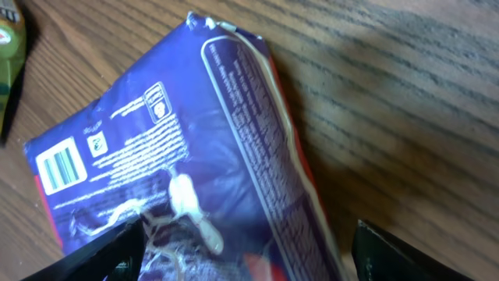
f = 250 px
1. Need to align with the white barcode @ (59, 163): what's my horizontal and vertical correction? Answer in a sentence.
I'd say 8.0 centimetres left and 1.7 centimetres up.
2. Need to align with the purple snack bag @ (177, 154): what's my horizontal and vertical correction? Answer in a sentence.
I'd say 2.4 centimetres left and 3.0 centimetres up.
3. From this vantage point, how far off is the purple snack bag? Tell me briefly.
8.6 centimetres or so.
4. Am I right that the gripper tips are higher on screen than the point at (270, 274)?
Yes.
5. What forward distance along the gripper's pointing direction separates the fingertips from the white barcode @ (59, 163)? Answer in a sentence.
It's 2.1 centimetres.
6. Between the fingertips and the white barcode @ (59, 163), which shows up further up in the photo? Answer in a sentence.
In the photo, the white barcode @ (59, 163) appears further up.
